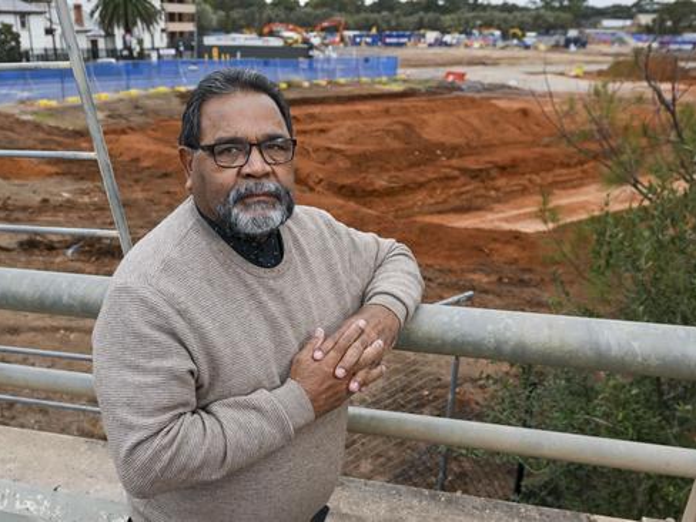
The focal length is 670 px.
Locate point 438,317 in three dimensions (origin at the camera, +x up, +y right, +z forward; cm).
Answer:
(-14, 22, 165)

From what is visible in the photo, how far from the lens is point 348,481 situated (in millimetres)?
2484

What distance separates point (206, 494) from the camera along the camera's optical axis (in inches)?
63.6

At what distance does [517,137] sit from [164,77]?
1793cm

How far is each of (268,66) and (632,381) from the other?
34.8 m

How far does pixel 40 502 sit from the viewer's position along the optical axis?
7.02 ft

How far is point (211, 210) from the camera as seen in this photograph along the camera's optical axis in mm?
1639

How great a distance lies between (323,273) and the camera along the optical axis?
179 centimetres

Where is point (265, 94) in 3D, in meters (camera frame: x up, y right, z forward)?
(0.41, -0.20, 1.67)

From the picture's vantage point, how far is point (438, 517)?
233 cm

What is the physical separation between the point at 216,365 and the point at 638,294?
11.5ft

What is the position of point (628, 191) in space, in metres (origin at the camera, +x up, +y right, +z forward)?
(1.28, 5.20, 12.49)

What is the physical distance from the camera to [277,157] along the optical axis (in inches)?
65.8

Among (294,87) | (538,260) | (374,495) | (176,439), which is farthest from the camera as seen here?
(294,87)

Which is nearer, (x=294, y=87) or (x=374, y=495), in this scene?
(x=374, y=495)

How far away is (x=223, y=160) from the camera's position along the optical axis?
1.64 metres

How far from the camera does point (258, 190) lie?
163 centimetres

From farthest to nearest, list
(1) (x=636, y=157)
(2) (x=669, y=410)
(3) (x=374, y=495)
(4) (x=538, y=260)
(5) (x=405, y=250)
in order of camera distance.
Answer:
(4) (x=538, y=260) → (1) (x=636, y=157) → (2) (x=669, y=410) → (3) (x=374, y=495) → (5) (x=405, y=250)

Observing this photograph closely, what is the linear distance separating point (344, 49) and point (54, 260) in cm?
5688

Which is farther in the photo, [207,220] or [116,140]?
[116,140]

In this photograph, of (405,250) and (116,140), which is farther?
(116,140)

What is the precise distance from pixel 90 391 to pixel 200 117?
0.98 m

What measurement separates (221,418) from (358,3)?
242 feet
